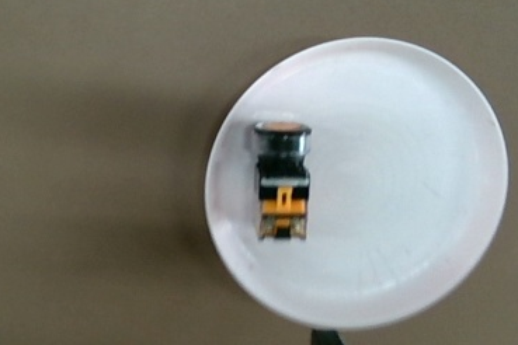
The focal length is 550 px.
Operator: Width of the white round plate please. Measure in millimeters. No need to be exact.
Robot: Approx. 184 mm.
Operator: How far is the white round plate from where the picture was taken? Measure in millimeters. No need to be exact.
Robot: Approx. 340 mm.
